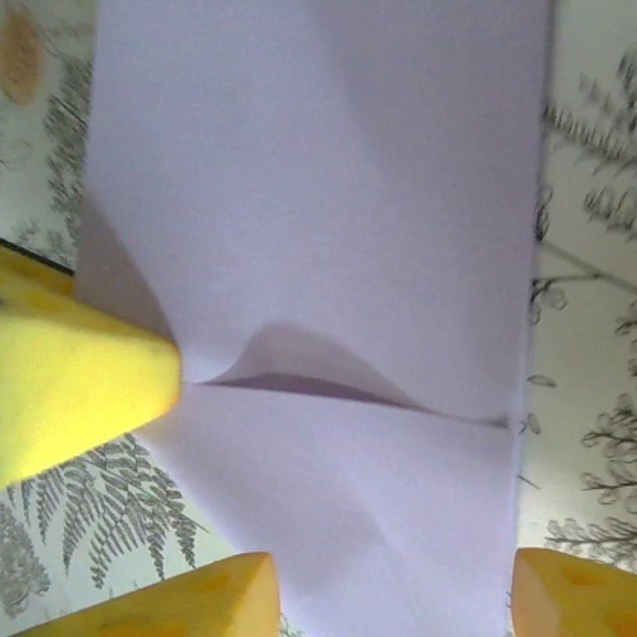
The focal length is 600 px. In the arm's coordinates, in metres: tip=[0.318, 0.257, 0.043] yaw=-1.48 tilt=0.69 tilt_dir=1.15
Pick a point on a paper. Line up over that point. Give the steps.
Paper: pixel (314, 159)
Going straight down, the gripper lands at: (481, 518)
Error right in the picture ≈ -0.040 m
Error up in the picture ≈ 0.073 m
Picture right, in the arm's axes = (cos(yaw), sin(yaw)) = (cos(-1.48), sin(-1.48)) = (0.091, -0.996)
Picture up, in the arm's axes = (-sin(yaw), cos(yaw)) = (0.996, 0.091)
Move = error right · picture right + error up · picture up = -0.040 · (0.091, -0.996) + 0.073 · (0.996, 0.091) = (0.069, 0.046) m
Target = tip + move = (0.318, 0.257) + (0.069, 0.046) = (0.387, 0.303) m
Length of the move = √(0.069² + 0.046²) = 0.083 m
Lined up already (within 0.02 m)? 0.083 ≥ 0.02, so no
